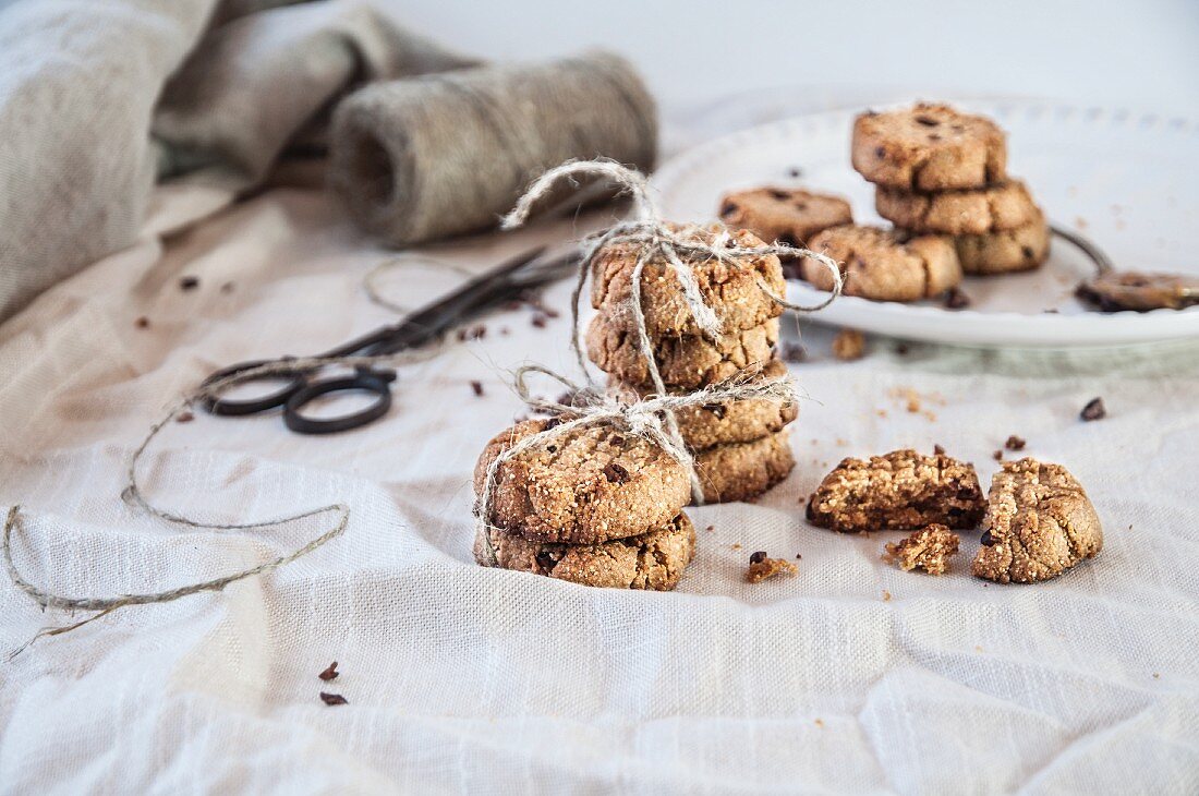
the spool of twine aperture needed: 6.0 centimetres.
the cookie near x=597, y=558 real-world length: 5.4 centimetres.
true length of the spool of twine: 12.8 centimetres.
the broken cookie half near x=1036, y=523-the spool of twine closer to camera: The broken cookie half.
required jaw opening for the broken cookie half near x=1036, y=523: 3.3 centimetres.
